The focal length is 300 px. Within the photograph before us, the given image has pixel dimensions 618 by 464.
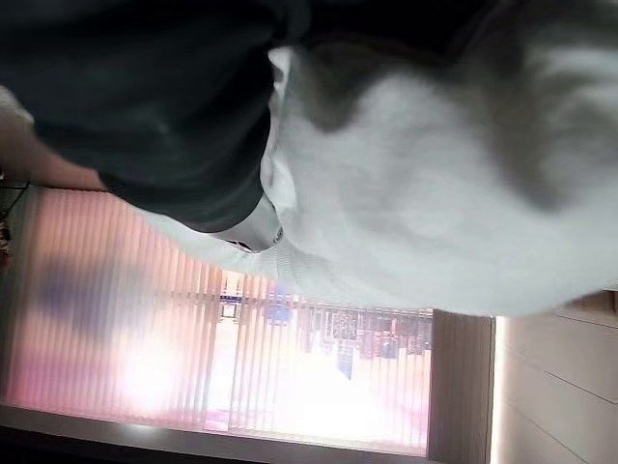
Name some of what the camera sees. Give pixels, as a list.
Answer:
- duvet (435, 192)

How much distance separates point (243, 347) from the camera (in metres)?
1.844

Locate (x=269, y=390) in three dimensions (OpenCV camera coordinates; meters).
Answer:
(-0.150, 0.851, 1.821)

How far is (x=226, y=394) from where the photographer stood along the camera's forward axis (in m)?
1.829

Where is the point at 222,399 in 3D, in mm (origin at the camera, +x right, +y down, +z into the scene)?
(-432, 910, 1827)

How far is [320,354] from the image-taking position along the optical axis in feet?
6.025

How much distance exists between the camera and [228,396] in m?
1.828

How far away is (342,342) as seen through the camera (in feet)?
6.045

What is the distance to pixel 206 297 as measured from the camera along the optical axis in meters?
1.879

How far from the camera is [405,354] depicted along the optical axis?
6.018ft

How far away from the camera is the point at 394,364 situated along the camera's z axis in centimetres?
182.7
